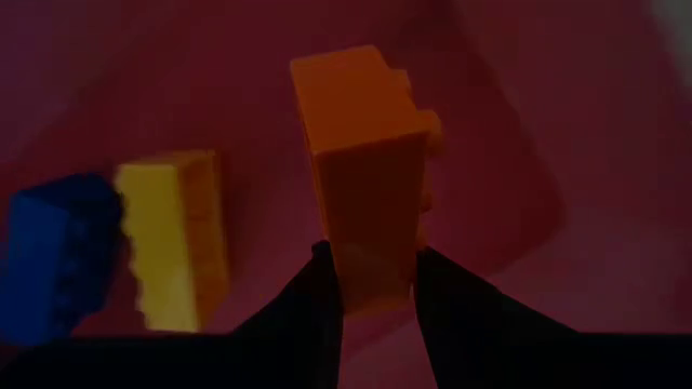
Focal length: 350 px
Query: Planning a pinch grasp on the orange brick at (362, 174): how wide is it? I need it in inches.
Result: 0.8 in
Query: Need the orange brick at (362, 174)'s length. I need it in inches.
Result: 2.6 in
Query: Kindly provide the distance between the orange brick at (362, 174) and the yellow brick at (174, 238). I need it in inches.
Result: 3.5 in
Query: In terms of distance to the camera, which is greater: the orange brick at (362, 174) or the yellow brick at (174, 238)?
Result: The yellow brick
Query: what depth is the blue brick at (60, 254) at
I need it in inches.
Result: 4.9 in
